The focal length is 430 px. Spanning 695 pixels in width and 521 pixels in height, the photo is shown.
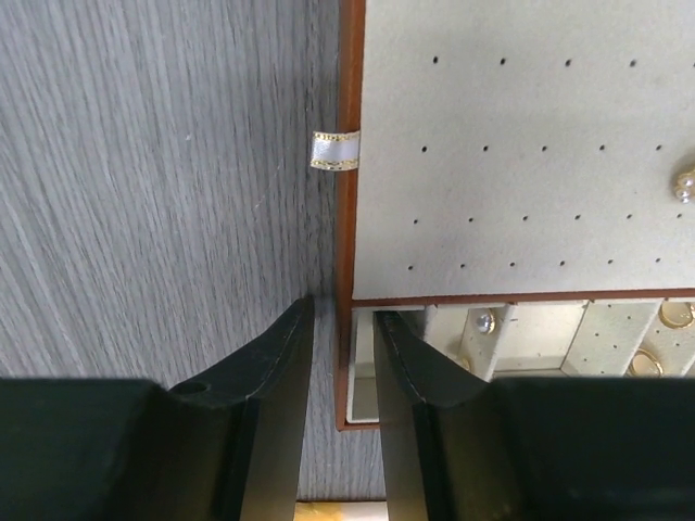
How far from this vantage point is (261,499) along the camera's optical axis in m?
0.072

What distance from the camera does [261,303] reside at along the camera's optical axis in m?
0.149

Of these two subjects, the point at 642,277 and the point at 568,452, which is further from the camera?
the point at 642,277

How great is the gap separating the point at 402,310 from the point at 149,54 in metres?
0.096

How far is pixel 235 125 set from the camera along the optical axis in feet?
0.374

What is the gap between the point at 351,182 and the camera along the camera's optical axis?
0.101 meters

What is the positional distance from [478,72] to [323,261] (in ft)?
0.243

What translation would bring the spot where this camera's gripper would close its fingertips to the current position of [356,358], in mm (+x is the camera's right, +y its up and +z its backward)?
(5, -17, -2)

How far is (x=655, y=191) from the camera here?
10.8 cm

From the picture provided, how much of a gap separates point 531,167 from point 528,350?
89 millimetres

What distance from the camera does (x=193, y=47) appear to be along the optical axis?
0.103 m

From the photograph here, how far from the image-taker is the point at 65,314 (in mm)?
145

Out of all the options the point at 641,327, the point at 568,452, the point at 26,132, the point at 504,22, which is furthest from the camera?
the point at 641,327

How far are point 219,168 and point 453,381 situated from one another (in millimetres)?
85

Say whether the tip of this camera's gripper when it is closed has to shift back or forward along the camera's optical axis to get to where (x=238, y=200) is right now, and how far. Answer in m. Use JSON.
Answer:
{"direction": "back", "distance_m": 0.023}

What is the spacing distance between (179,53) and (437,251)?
0.081m

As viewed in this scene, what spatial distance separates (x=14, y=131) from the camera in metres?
0.110

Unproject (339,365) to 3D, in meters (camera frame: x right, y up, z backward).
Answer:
(-0.003, -0.033, -0.133)

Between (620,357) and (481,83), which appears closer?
(481,83)

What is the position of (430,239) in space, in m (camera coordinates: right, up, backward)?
(0.021, 0.005, -0.111)

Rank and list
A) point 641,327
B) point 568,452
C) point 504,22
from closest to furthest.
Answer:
point 568,452
point 504,22
point 641,327

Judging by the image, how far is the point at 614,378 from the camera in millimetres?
35

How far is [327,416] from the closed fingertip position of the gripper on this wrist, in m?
0.063

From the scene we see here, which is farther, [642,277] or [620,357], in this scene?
[620,357]

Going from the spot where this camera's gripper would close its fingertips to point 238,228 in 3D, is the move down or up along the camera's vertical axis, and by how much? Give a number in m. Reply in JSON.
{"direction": "up", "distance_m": 0.028}

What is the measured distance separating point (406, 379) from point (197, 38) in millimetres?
92

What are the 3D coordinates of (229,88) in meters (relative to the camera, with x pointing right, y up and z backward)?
(-0.031, 0.044, -0.109)
